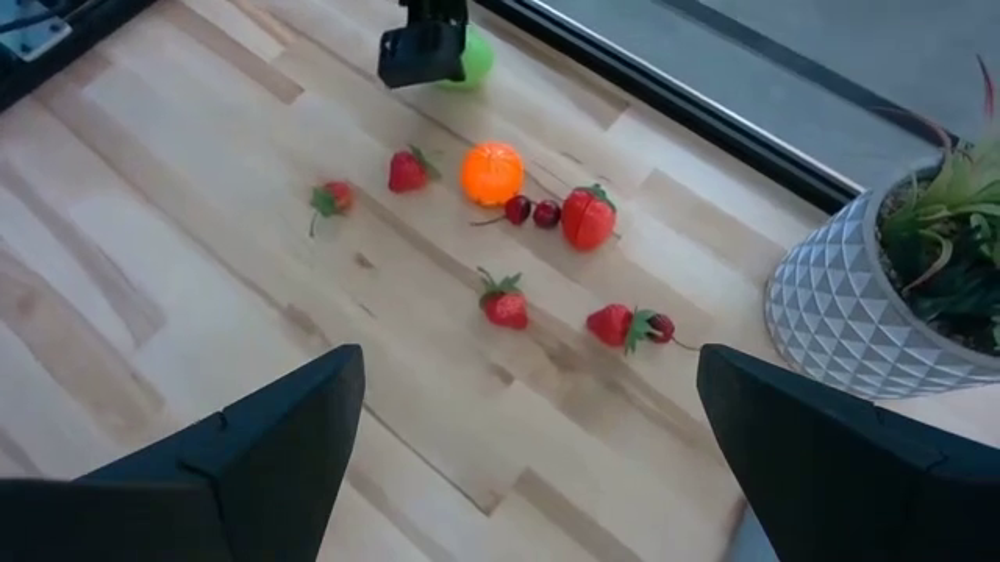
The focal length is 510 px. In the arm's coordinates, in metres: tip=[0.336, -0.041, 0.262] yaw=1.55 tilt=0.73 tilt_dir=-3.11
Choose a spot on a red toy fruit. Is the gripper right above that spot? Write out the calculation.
Red toy fruit: at (588, 211)
Spot straight below the gripper: (529, 440)
Offset right in the image: about 0.047 m
Offset up in the image: about 0.164 m
Image right, in the arm's axes = (cos(yaw), sin(yaw)) = (cos(1.55), sin(1.55)) = (0.021, 1.000)
Image up, in the arm's axes = (-sin(yaw), cos(yaw)) = (-1.000, 0.021)
Move = offset right * image right + offset up * image up = 0.047 * (0.021, 1.000) + 0.164 * (-1.000, 0.021) = (-0.163, 0.050) m
Goal = tip + move = (0.336, -0.041) + (-0.163, 0.050) = (0.173, 0.009) m
Distance to move = sqrt((-0.163)^2 + 0.050^2) = 0.170 m
Lined up (within 0.02 m)? 0.170 >= 0.02, so no
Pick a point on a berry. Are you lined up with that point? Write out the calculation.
Berry: at (547, 211)
Spot straight below the gripper: (529, 440)
Offset right in the image: about 0.017 m
Offset up in the image: about 0.175 m
Image right, in the arm's axes = (cos(yaw), sin(yaw)) = (cos(1.55), sin(1.55)) = (0.021, 1.000)
Image up, in the arm's axes = (-sin(yaw), cos(yaw)) = (-1.000, 0.021)
Move = offset right * image right + offset up * image up = 0.017 * (0.021, 1.000) + 0.175 * (-1.000, 0.021) = (-0.175, 0.021) m
Goal = tip + move = (0.336, -0.041) + (-0.175, 0.021) = (0.161, -0.020) m
Distance to move = sqrt((-0.175)^2 + 0.021^2) = 0.176 m
Lined up (within 0.02 m)? 0.176 >= 0.02, so no
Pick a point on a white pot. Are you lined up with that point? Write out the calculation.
White pot: at (849, 334)
Spot straight below the gripper: (529, 440)
Offset right in the image: about 0.195 m
Offset up in the image: about 0.057 m
Image right, in the arm's axes = (cos(yaw), sin(yaw)) = (cos(1.55), sin(1.55)) = (0.021, 1.000)
Image up, in the arm's axes = (-sin(yaw), cos(yaw)) = (-1.000, 0.021)
Move = offset right * image right + offset up * image up = 0.195 * (0.021, 1.000) + 0.057 * (-1.000, 0.021) = (-0.053, 0.196) m
Goal = tip + move = (0.336, -0.041) + (-0.053, 0.196) = (0.283, 0.155) m
Distance to move = sqrt((-0.053)^2 + 0.196^2) = 0.203 m
Lined up (within 0.02 m)? 0.203 >= 0.02, so no
